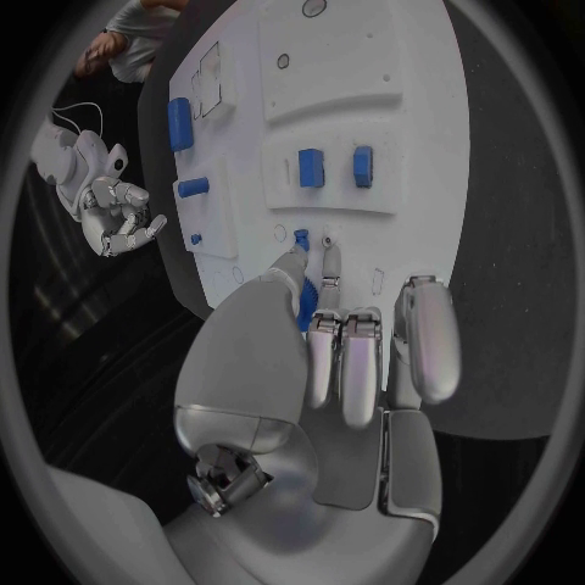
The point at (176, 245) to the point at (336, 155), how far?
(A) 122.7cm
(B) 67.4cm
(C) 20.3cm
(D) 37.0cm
D
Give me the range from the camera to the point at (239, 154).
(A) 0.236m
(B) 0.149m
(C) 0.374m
B
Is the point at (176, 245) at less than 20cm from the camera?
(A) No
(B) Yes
A
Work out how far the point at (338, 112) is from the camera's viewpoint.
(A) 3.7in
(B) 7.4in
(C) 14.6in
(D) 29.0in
A
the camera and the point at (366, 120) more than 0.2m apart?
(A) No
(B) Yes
A
